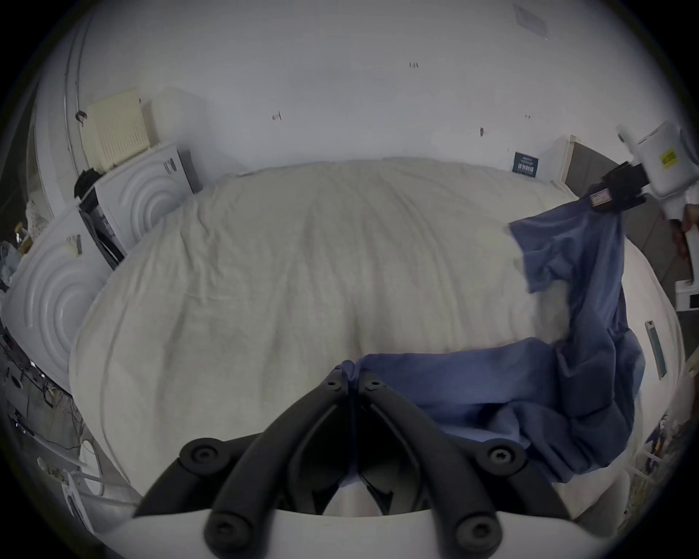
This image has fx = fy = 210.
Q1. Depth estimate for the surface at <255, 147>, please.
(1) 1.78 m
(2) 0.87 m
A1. (2) 0.87 m

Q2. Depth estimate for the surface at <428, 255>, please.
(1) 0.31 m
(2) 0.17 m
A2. (1) 0.31 m

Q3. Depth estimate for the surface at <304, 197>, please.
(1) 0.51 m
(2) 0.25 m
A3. (1) 0.51 m

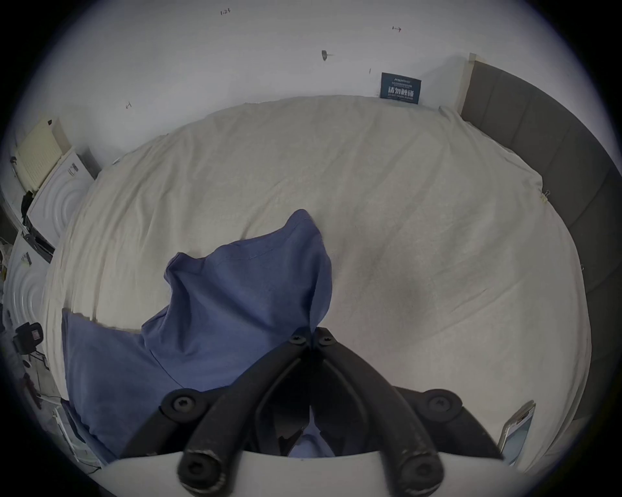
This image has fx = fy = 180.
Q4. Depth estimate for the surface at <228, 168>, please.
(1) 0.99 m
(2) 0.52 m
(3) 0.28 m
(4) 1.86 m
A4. (3) 0.28 m

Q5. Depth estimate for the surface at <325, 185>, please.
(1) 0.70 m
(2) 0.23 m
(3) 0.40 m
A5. (2) 0.23 m

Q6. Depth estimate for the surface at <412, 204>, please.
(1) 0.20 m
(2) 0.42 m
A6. (1) 0.20 m

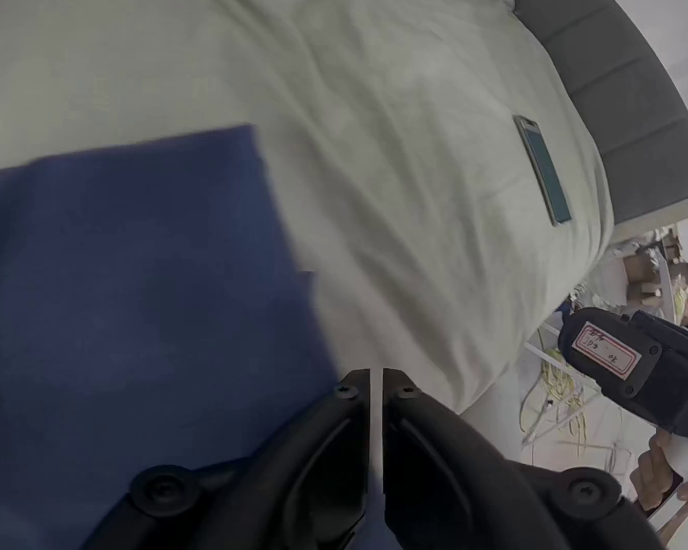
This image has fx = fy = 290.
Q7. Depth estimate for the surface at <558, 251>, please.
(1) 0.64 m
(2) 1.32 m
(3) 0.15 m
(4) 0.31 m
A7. (4) 0.31 m

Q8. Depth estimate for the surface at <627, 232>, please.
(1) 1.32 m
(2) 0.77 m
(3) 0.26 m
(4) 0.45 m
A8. (4) 0.45 m

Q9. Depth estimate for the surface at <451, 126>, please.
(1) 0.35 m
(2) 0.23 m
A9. (2) 0.23 m

